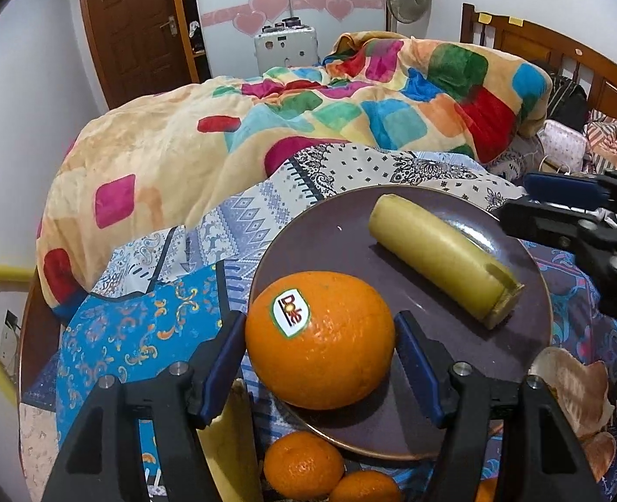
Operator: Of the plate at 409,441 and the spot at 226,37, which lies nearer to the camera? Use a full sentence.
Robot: In the comparison between the plate at 409,441 and the spot at 226,37, the closer to the camera is the plate at 409,441.
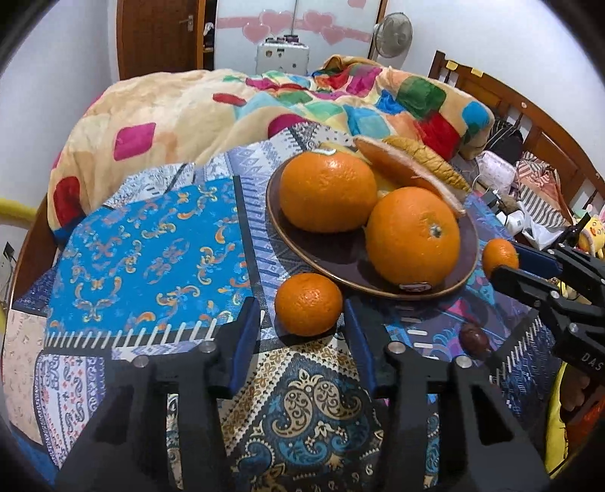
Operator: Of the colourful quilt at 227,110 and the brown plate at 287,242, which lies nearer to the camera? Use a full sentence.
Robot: In the comparison between the colourful quilt at 227,110 and the brown plate at 287,242, the closer to the camera is the brown plate.
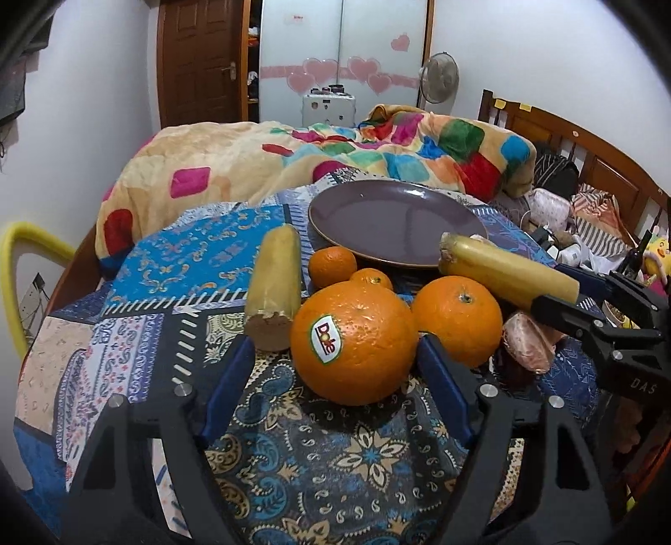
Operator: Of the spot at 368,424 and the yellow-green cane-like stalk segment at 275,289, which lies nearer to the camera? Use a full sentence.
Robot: In the comparison between the spot at 368,424 and the yellow-green cane-like stalk segment at 275,289, the closer to the camera is the spot at 368,424.
